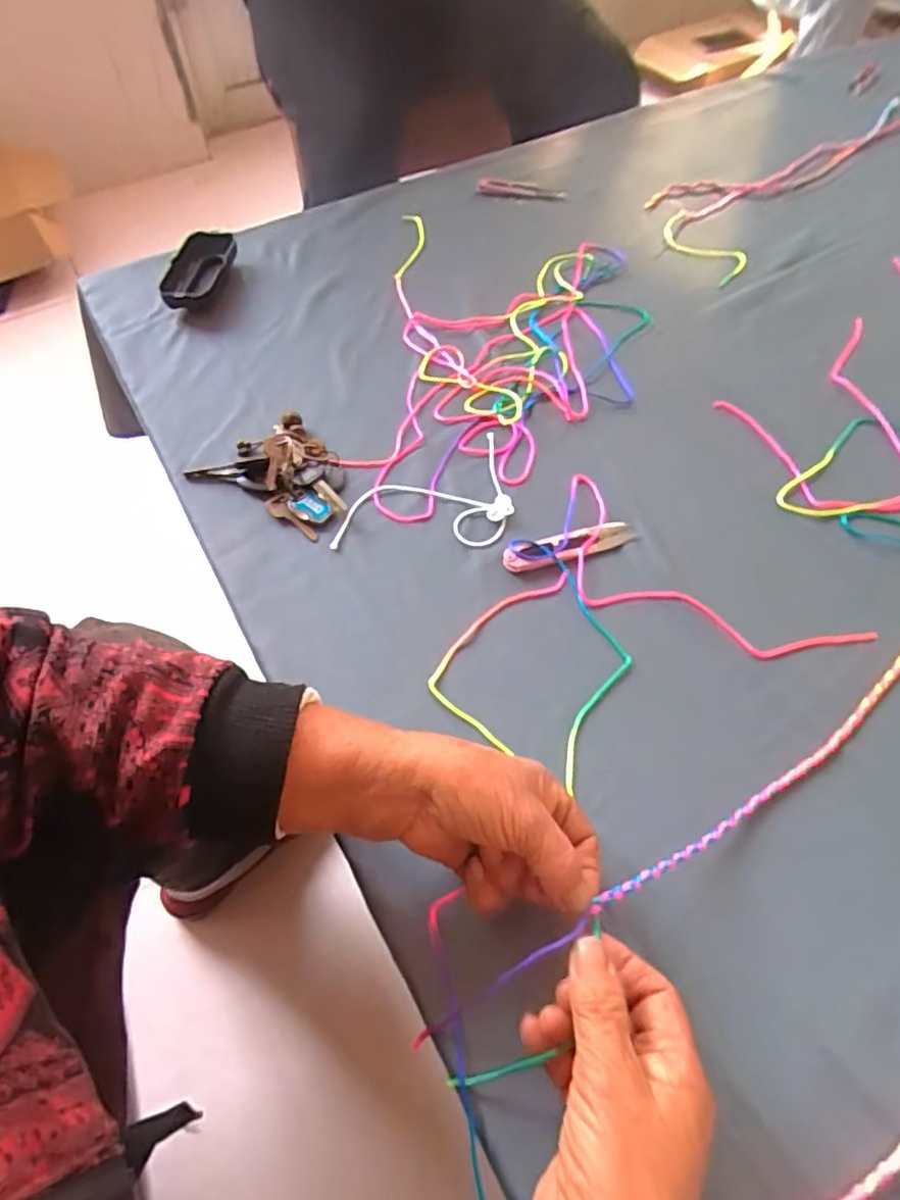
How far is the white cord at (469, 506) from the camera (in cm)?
50.2
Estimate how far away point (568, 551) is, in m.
0.47
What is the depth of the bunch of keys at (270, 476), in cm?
51.2
